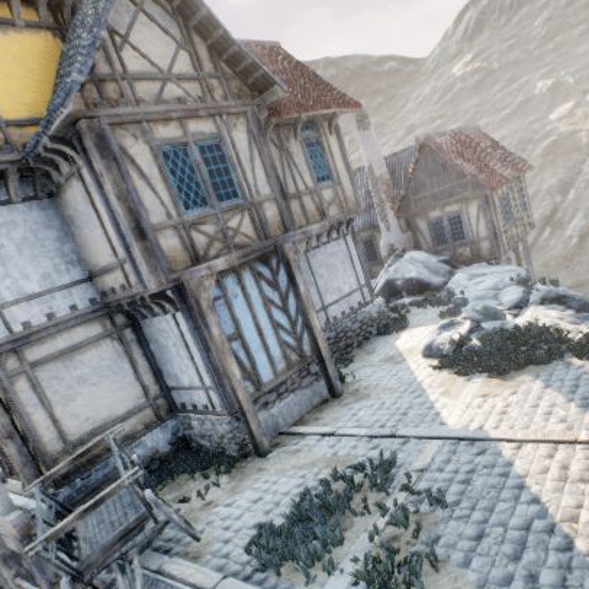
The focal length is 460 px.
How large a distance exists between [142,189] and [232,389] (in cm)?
412

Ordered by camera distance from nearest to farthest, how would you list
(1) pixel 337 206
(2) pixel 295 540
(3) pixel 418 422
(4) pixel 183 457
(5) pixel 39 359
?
(2) pixel 295 540 < (3) pixel 418 422 < (5) pixel 39 359 < (4) pixel 183 457 < (1) pixel 337 206

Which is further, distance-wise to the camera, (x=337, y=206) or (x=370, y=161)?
(x=370, y=161)

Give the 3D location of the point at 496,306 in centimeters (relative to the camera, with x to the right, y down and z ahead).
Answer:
(585, 39, 1310)

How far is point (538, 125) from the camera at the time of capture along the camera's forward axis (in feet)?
206

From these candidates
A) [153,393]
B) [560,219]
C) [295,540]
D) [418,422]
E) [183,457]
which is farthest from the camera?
[560,219]

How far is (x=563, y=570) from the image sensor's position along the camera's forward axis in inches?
173

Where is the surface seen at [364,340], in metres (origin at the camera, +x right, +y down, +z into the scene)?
(2.35, 1.56, 15.15)

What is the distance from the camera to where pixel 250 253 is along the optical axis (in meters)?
10.4

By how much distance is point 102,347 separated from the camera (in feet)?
33.6

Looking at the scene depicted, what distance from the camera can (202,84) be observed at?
10273 millimetres

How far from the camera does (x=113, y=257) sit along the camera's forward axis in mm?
9364

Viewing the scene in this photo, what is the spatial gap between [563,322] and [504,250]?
11144 millimetres

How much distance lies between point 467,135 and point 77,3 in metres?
19.1

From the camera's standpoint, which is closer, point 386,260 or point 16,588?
point 16,588

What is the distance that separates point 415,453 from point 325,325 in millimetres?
6983

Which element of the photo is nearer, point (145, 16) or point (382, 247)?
point (145, 16)

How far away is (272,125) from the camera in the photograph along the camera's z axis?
496 inches

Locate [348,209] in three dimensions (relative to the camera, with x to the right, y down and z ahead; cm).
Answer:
(173, -257, 1483)

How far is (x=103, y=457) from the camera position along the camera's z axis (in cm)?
971

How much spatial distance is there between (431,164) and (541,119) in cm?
5431

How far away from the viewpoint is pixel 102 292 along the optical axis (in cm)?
1017

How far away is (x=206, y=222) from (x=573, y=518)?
26.4 feet
